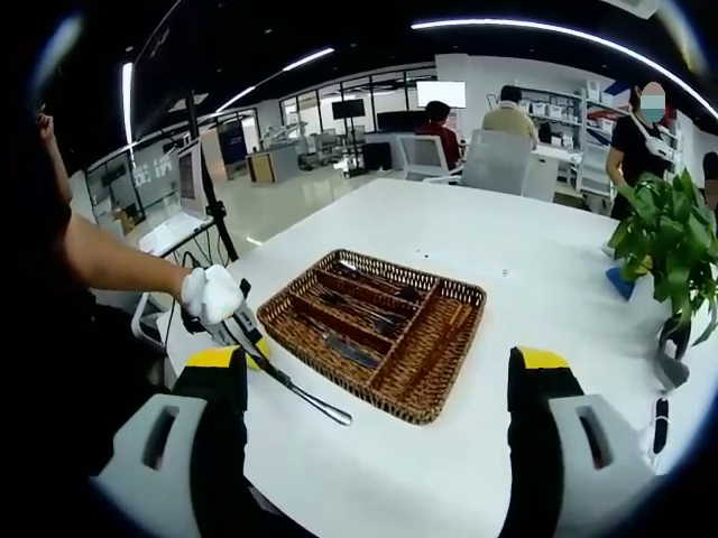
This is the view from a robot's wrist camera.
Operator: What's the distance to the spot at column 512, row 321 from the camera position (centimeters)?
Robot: About 38.1 cm.
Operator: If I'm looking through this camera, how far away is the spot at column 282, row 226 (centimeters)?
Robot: About 264.3 cm.
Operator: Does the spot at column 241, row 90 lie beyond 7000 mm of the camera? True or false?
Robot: False.
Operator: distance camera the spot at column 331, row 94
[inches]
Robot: About 199.7 in.
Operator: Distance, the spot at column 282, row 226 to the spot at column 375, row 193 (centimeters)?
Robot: About 186.7 cm.
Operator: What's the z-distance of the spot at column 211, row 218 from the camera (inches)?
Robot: About 24.1 in.
